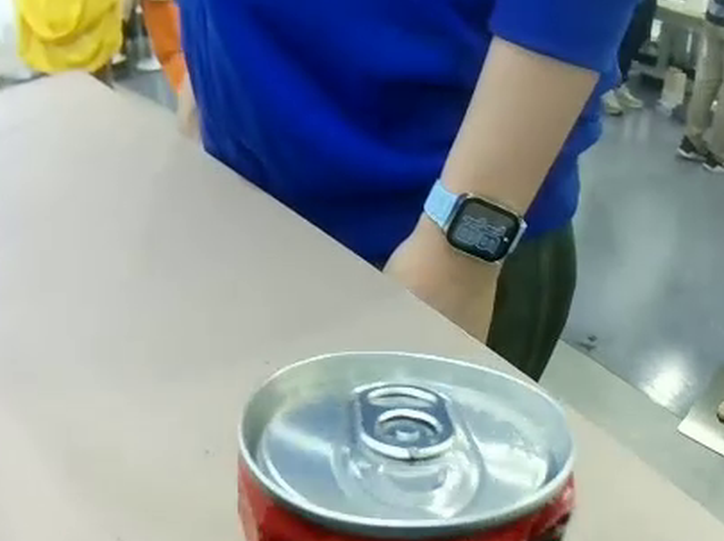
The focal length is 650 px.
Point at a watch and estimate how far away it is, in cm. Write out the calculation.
Pixel: (481, 229)
Opposite edges: (458, 249), (483, 198)
Apparent size = sqrt((483 - 458)^2 + (249 - 198)^2) = 57 px
Actual size ≈ 3.4 cm
Depth = focal length * actual size / apparent size = 650 * 3.4 / 57 = 38.8 cm
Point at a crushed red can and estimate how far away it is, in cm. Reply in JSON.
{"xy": [410, 488], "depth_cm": 10.1}
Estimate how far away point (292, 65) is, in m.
0.428
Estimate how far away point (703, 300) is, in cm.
179.7
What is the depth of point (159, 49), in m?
2.542
